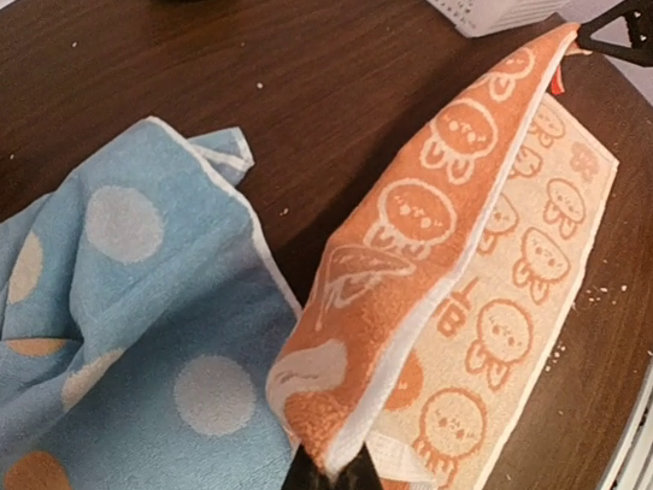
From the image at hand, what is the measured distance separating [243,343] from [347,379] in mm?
137

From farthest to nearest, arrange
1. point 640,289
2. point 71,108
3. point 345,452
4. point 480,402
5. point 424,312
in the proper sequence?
point 640,289 → point 71,108 → point 480,402 → point 424,312 → point 345,452

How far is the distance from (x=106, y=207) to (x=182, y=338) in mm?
83

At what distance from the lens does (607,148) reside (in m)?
0.380

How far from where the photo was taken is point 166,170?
22.0 centimetres

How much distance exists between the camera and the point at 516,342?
25.5cm

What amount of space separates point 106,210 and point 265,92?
16.3 centimetres

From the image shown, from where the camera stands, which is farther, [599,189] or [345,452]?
[599,189]

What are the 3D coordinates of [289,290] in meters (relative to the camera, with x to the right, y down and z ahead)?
(-0.022, 0.027, 0.239)

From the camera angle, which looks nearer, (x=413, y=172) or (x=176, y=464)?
(x=176, y=464)

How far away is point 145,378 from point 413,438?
15.6 centimetres

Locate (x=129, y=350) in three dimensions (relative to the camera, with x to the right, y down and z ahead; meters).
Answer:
(-0.110, 0.059, 0.203)

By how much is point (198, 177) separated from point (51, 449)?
181mm

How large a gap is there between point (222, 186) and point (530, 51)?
25.1 cm

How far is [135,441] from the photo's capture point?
185 millimetres

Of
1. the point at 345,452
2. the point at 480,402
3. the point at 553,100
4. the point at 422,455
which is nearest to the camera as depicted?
the point at 345,452

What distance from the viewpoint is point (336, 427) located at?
81mm

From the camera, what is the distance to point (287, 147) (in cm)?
28.0

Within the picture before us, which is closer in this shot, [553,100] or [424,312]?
[424,312]

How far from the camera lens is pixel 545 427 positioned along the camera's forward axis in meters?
0.238

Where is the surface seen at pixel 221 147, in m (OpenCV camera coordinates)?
(-0.071, -0.066, 0.262)

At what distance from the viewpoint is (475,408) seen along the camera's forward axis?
22.9cm

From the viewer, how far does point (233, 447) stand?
19.6 cm
